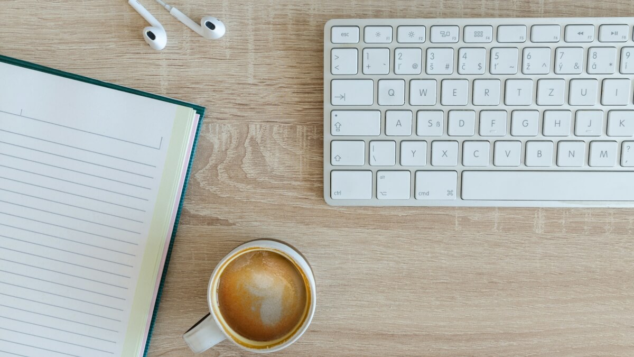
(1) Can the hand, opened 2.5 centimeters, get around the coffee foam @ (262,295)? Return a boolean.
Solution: false
